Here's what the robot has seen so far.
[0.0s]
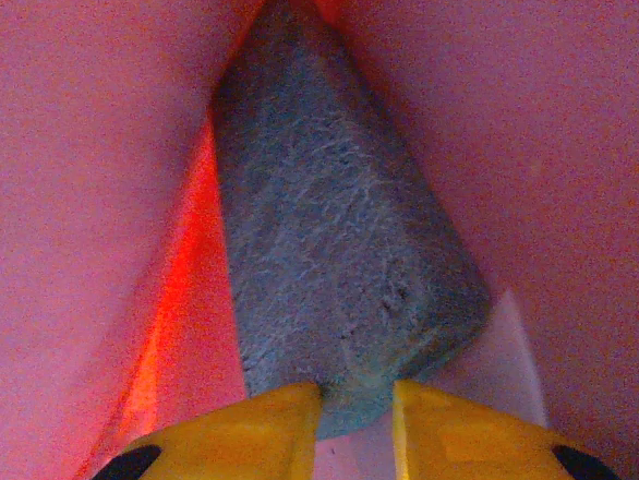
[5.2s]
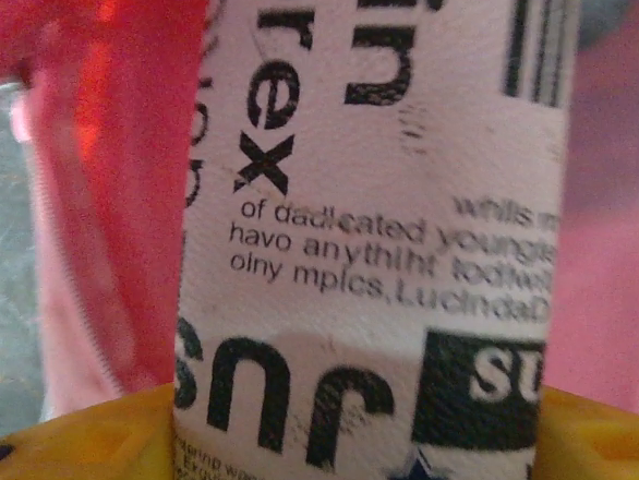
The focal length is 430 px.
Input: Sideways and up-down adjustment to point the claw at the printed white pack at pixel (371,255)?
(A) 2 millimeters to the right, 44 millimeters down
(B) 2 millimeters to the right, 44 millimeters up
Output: (B)
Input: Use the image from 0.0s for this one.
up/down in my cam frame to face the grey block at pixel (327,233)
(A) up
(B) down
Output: (A)
